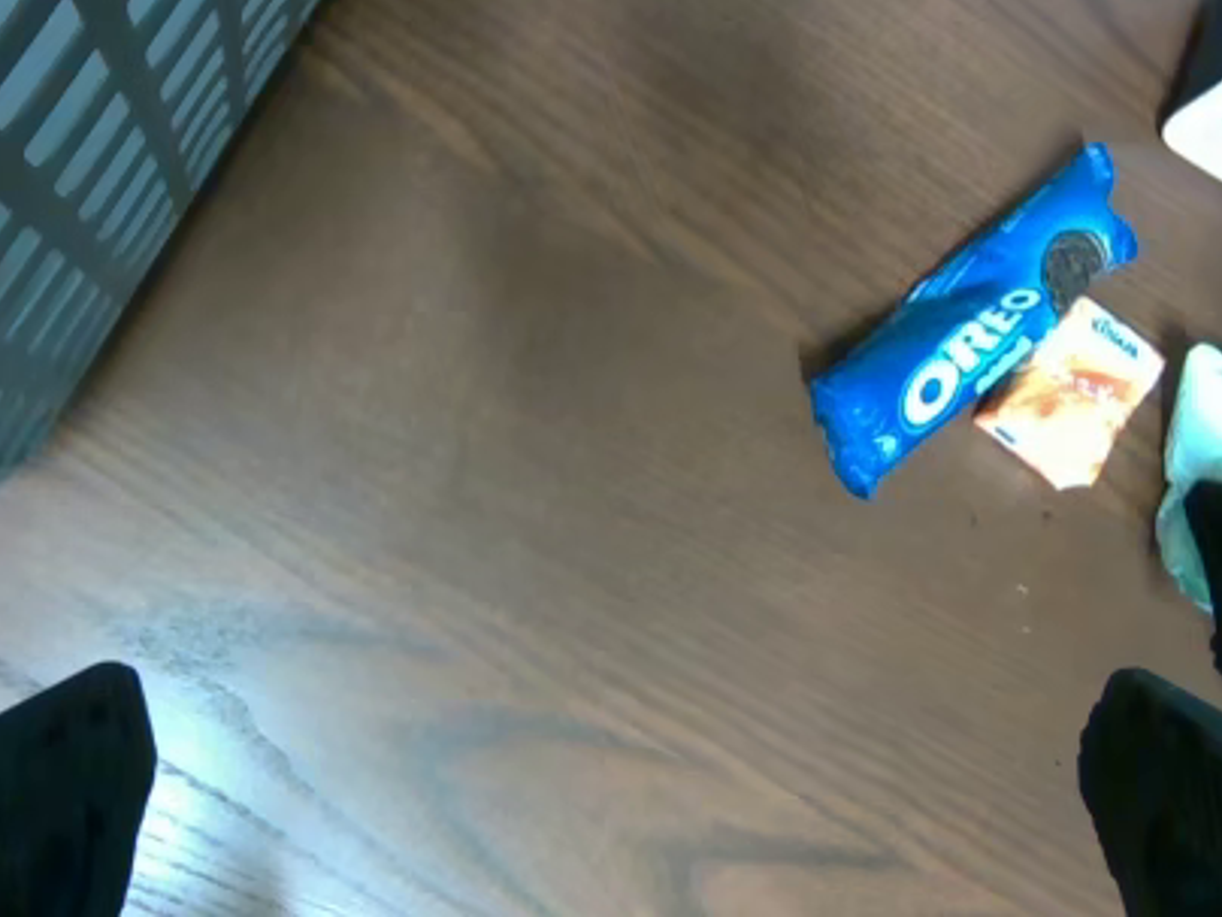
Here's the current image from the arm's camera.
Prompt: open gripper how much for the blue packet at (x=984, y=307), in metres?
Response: 0.056 m

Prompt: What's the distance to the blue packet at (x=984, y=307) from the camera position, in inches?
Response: 16.3 in

